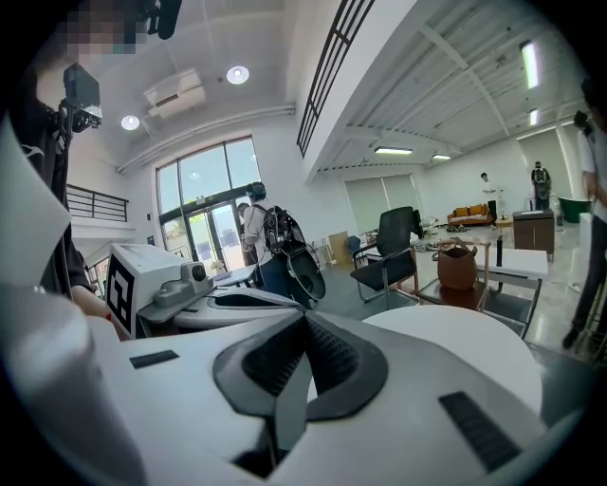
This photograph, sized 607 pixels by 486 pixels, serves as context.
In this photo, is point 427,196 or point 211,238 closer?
point 211,238

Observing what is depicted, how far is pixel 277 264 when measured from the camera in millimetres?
1207

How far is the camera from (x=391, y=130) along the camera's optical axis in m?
2.21

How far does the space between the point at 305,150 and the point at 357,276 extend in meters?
3.53

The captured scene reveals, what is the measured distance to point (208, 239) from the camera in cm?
381.1

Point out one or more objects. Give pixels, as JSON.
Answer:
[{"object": "table", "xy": [455, 342]}]

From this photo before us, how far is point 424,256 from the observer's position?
2.85 m

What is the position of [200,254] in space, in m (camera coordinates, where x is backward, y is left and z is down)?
(-3.751, 3.123, 0.429)

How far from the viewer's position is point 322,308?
1.76 metres

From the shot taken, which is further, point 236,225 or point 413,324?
point 236,225

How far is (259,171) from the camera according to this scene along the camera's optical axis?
3814 mm

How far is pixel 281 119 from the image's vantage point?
12.600ft

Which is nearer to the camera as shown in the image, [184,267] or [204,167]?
[184,267]

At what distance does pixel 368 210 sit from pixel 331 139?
9.512 ft

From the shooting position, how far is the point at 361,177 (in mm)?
4357

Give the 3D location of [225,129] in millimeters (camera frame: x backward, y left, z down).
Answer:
(-3467, 2470, -3452)

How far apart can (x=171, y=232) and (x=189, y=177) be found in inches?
70.25

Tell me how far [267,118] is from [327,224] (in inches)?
156.01
